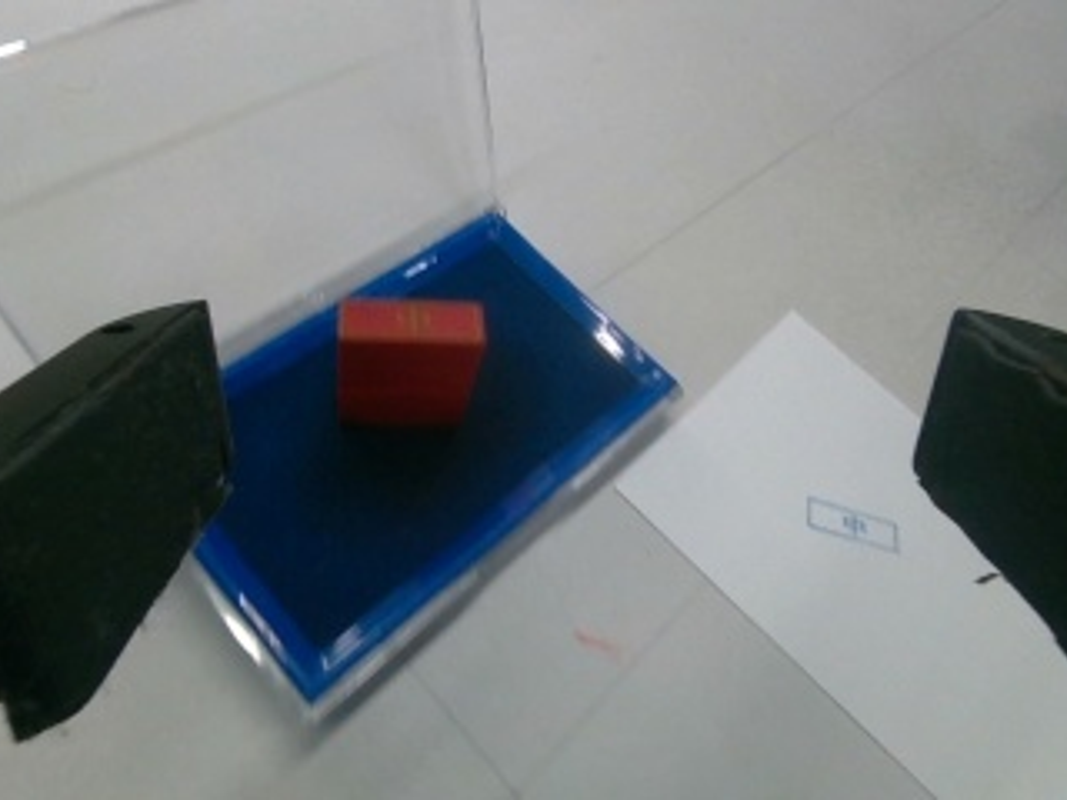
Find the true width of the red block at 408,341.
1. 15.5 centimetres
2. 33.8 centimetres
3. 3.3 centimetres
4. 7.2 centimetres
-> 3. 3.3 centimetres
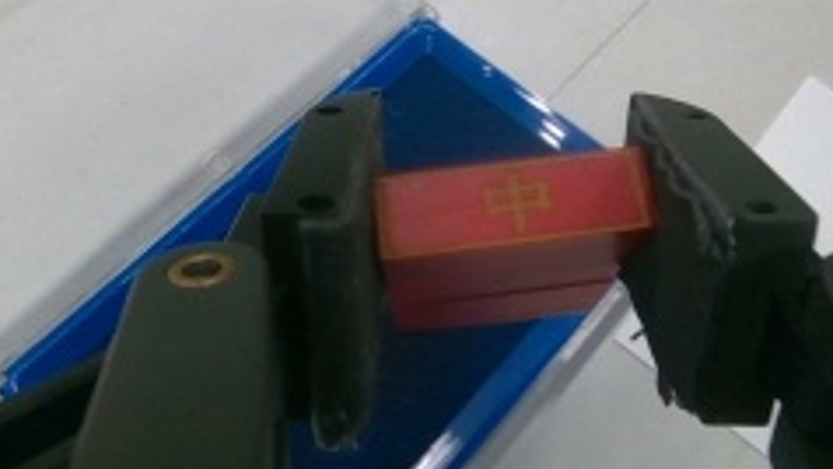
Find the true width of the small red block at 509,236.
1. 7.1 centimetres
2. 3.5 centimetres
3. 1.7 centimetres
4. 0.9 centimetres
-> 2. 3.5 centimetres
